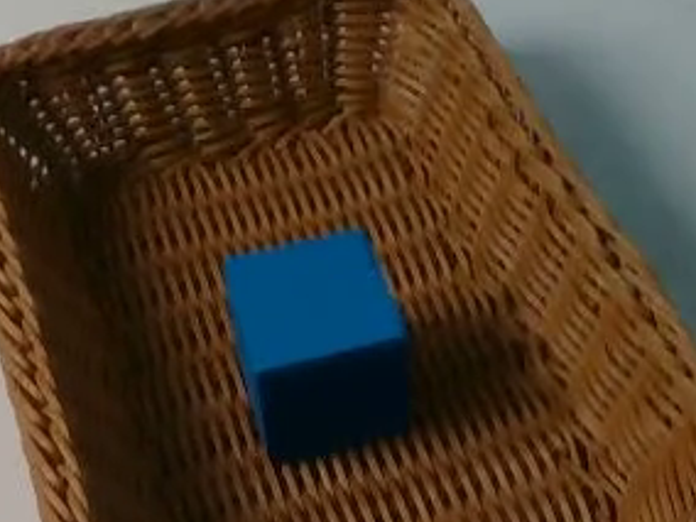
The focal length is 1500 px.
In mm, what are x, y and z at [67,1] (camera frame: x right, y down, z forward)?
(-127, -117, 696)

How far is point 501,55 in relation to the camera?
1.805 ft

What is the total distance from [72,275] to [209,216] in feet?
0.197

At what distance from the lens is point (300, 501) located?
492 mm

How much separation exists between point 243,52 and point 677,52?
0.618ft

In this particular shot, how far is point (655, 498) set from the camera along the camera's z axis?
1.478ft

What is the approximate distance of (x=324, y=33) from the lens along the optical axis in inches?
23.62

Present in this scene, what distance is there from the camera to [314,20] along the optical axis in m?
0.596

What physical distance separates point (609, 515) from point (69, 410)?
0.569 ft

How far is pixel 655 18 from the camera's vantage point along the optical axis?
0.659 m

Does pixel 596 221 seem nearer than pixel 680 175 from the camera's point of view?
Yes

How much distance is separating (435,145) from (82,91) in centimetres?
13.7

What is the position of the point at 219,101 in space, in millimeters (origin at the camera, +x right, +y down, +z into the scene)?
(-51, -63, 603)

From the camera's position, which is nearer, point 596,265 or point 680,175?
point 596,265

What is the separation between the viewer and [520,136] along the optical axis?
0.520 meters

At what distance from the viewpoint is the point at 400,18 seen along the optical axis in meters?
0.594

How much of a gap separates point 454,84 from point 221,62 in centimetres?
9.4

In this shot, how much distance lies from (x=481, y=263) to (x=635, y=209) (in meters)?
0.074

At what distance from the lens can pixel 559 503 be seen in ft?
1.579

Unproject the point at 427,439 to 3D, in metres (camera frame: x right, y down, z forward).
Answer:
(0.027, 0.061, 0.504)

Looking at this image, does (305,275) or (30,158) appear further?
(30,158)
